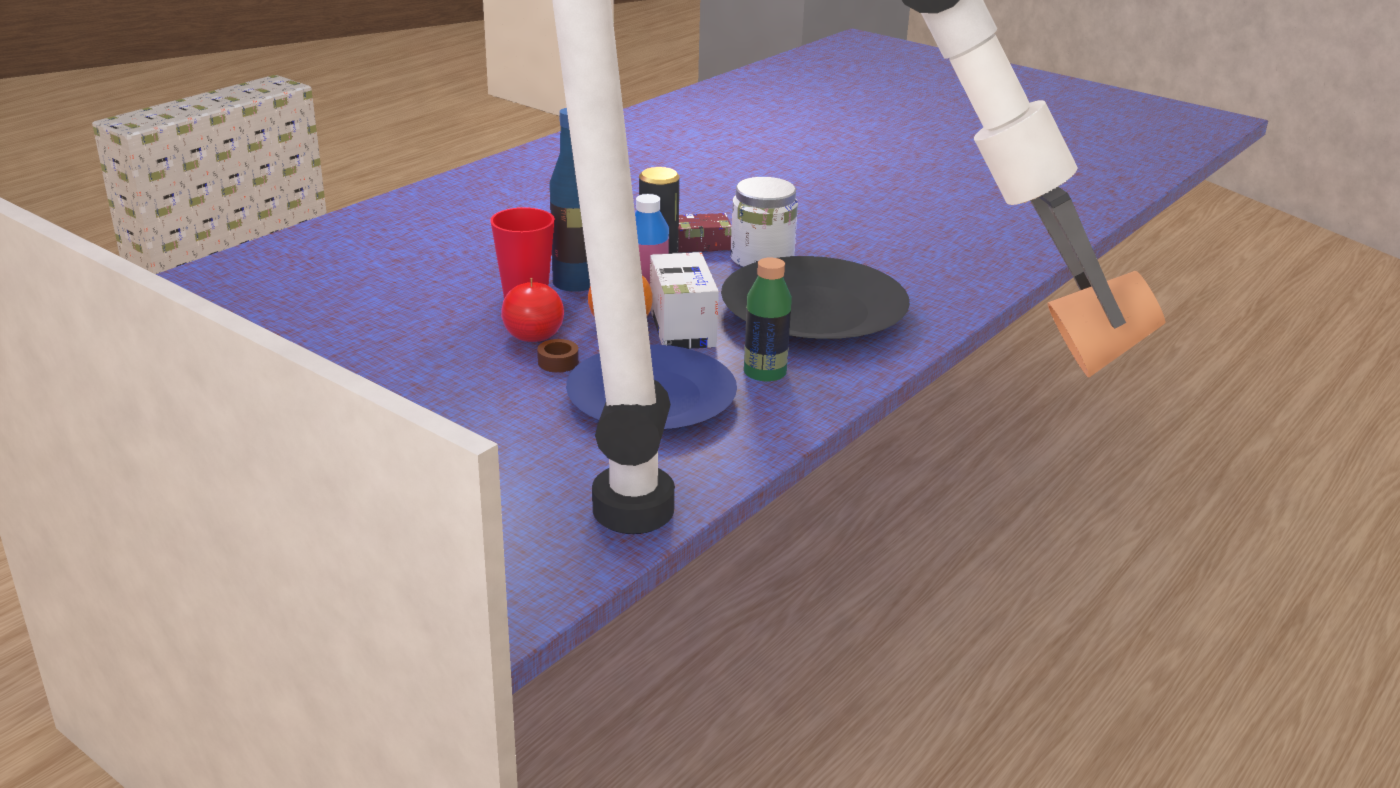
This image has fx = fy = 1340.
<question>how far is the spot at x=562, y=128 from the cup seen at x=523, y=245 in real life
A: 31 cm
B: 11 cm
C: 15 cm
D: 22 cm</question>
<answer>C</answer>
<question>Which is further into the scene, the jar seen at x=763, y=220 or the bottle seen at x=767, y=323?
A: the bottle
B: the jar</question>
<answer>B</answer>
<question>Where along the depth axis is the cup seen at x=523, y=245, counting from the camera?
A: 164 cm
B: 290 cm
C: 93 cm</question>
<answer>A</answer>
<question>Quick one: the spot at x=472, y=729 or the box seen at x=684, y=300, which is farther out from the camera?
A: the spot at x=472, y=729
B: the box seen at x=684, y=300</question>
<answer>B</answer>
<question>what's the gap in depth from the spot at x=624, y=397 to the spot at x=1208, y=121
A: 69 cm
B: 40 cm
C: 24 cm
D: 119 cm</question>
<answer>D</answer>
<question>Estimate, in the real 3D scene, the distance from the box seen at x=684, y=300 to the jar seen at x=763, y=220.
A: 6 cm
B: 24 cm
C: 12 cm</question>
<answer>B</answer>
